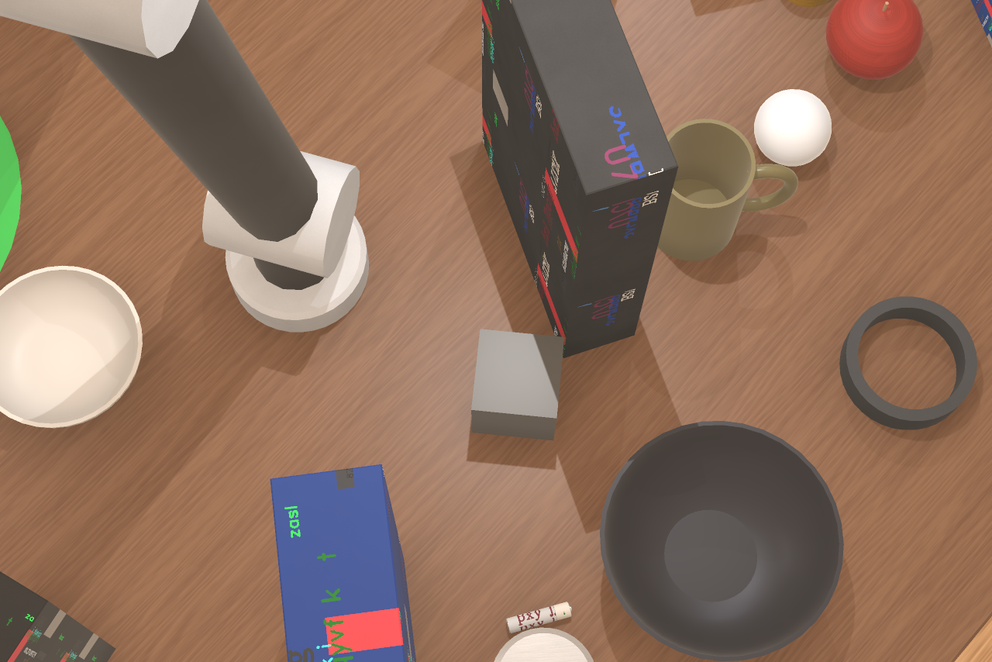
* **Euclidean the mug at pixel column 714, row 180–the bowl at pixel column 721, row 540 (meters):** 0.27
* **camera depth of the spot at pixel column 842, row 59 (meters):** 1.28
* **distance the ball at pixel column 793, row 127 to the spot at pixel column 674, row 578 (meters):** 0.34
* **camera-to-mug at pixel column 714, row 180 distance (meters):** 1.27
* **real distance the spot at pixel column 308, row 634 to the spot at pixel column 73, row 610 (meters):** 0.34
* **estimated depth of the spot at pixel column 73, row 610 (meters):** 1.18
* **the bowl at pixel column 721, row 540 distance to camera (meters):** 1.20
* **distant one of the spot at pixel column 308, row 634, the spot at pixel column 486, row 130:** spot at pixel column 486, row 130
